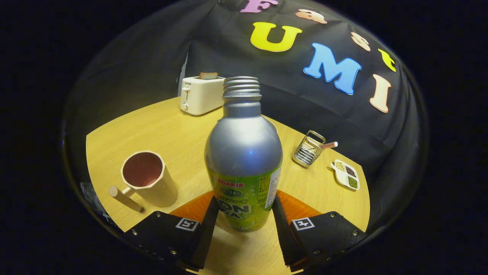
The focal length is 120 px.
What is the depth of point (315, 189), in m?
0.300
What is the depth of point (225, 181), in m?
0.083
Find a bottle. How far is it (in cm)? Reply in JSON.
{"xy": [243, 146], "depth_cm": 7.6}
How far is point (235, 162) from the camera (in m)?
0.076
